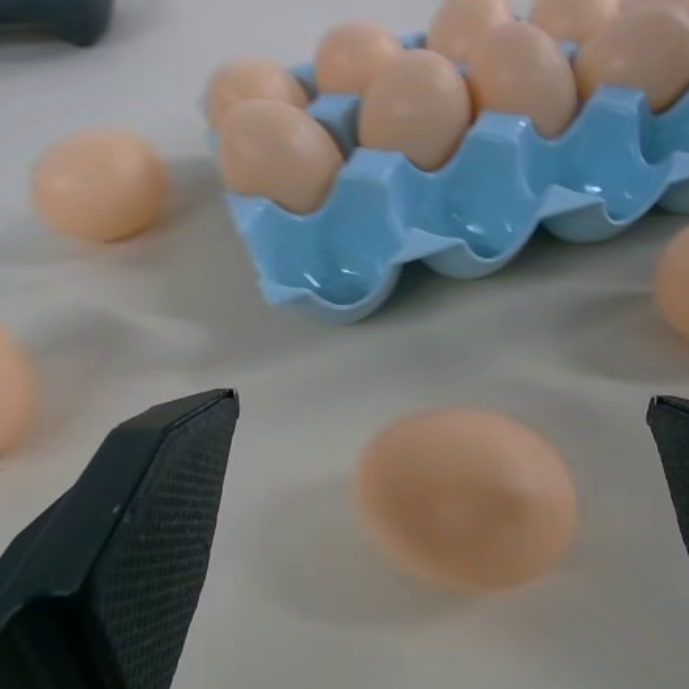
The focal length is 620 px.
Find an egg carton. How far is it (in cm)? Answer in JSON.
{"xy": [328, 263], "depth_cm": 20.5}
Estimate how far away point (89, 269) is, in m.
0.24
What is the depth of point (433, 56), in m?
0.22
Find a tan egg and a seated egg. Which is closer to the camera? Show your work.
Tan egg: pixel (100, 187), depth ≈ 22.6 cm
Seated egg: pixel (280, 156), depth ≈ 20.4 cm
Depths: 20.4 < 22.6
Closer: seated egg
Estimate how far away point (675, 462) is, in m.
0.10
